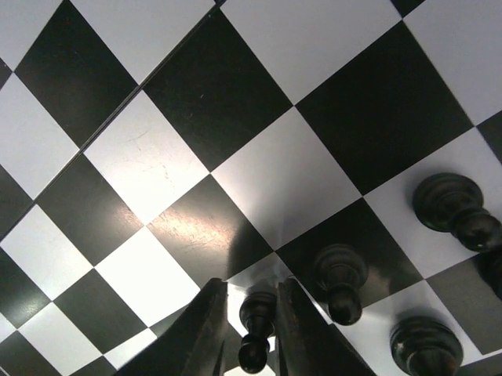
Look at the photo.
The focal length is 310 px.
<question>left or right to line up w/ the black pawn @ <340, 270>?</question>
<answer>right</answer>
